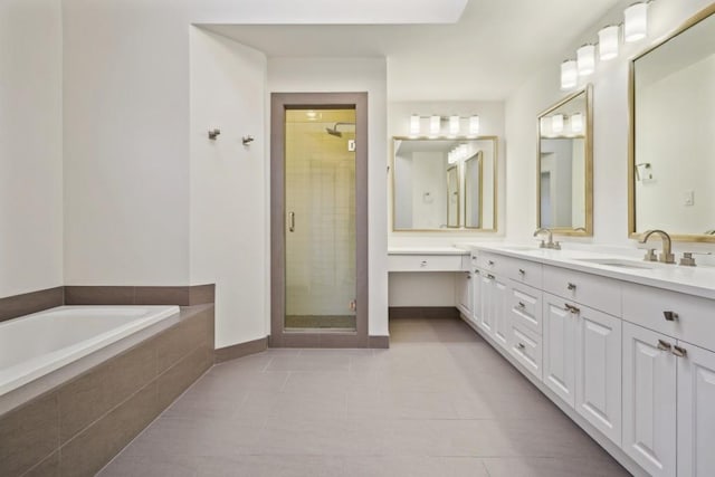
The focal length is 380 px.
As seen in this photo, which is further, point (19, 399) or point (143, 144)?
point (143, 144)

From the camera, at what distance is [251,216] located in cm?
293

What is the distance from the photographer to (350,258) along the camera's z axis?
3.30 metres

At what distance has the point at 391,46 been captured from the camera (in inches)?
112

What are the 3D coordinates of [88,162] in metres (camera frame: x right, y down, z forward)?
(-1.80, -0.51, 2.52)

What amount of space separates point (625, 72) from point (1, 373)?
3.30 m

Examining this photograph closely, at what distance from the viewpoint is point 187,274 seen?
102 inches

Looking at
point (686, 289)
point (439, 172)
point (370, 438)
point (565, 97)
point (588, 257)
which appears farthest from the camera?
point (439, 172)

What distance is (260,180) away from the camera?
3.00 meters

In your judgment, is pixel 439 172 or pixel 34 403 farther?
pixel 439 172

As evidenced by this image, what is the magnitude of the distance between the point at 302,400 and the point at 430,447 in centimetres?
79

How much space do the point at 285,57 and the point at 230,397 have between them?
2.56 m

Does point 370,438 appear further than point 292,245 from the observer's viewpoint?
No

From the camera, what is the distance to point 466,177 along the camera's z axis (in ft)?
13.0

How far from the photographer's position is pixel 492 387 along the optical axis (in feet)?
7.69

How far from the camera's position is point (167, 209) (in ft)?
8.38

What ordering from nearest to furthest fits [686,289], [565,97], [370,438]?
[686,289], [370,438], [565,97]

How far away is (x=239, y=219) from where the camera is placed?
285cm

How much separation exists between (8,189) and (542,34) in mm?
3549

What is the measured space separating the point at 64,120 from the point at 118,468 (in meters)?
2.21

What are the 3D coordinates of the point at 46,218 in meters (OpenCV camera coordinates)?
(-1.98, -0.13, 2.39)

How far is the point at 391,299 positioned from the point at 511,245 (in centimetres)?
133

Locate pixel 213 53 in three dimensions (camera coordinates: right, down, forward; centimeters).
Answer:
(-102, -132, 267)
